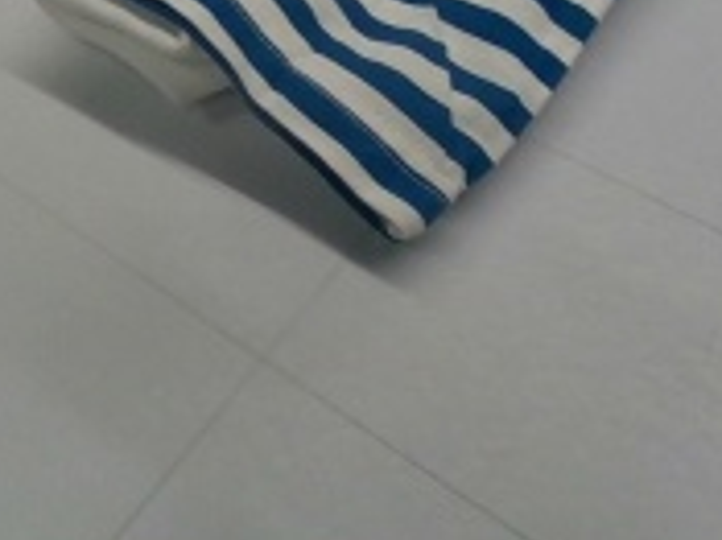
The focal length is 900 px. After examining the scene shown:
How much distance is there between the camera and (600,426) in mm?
205

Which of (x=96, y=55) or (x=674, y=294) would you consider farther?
(x=96, y=55)

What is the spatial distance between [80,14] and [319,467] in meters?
0.129

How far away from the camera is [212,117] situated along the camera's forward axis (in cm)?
24.6

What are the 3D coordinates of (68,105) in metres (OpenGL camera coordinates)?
(-0.084, 0.047, -0.248)

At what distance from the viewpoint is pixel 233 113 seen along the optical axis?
0.247 metres

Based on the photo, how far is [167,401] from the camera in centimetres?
20.5

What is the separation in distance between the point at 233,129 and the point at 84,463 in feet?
0.323

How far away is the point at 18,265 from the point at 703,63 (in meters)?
0.194

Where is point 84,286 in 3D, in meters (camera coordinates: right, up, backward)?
(-0.069, -0.004, -0.219)

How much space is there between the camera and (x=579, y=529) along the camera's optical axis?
19.4cm

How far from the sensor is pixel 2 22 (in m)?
0.264

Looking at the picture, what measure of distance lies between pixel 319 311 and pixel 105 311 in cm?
5.3

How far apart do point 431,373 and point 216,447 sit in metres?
0.052

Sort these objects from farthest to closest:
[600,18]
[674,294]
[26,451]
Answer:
[600,18] → [674,294] → [26,451]

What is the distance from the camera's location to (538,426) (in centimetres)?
20.5

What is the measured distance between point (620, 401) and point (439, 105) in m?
0.080

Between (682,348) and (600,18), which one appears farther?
(600,18)

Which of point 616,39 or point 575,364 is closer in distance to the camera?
point 575,364

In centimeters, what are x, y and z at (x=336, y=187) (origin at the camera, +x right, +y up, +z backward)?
(-0.6, 2.0, -21.4)

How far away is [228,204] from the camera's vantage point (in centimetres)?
23.2

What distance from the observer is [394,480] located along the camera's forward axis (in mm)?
198

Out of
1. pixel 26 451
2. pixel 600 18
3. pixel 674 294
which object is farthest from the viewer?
pixel 600 18
